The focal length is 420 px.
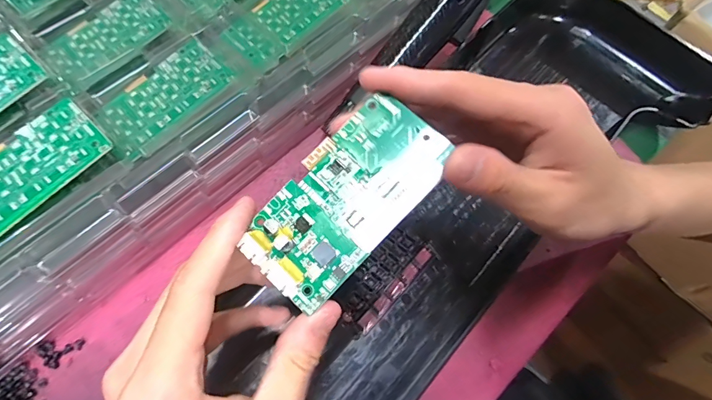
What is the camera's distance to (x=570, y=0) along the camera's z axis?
0.384 metres

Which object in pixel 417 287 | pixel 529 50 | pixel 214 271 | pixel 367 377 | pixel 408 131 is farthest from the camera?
pixel 529 50

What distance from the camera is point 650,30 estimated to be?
0.372 metres

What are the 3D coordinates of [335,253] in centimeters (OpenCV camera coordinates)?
(-0.9, 2.3, 17.8)

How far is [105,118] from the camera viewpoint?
0.274 metres

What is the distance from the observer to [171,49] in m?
0.295

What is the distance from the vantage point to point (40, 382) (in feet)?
0.828

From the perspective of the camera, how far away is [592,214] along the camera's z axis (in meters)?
0.195

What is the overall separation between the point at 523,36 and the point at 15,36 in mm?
394

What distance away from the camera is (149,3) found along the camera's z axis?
30.9 cm

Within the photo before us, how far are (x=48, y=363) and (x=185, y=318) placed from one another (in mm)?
176

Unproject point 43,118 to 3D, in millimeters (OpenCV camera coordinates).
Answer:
(-188, -49, 247)

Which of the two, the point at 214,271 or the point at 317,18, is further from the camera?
the point at 317,18

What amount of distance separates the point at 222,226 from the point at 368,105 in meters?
0.083

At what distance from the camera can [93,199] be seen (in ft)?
0.821

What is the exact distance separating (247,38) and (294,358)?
0.782ft

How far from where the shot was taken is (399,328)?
0.286m

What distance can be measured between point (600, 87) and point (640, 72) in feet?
0.109

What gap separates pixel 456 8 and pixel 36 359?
36.9 centimetres

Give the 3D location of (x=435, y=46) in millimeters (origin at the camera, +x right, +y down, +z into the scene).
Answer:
(60, -116, 320)

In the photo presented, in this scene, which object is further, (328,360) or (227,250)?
(328,360)

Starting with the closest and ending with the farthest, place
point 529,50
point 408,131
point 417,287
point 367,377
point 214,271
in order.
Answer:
1. point 214,271
2. point 408,131
3. point 367,377
4. point 417,287
5. point 529,50
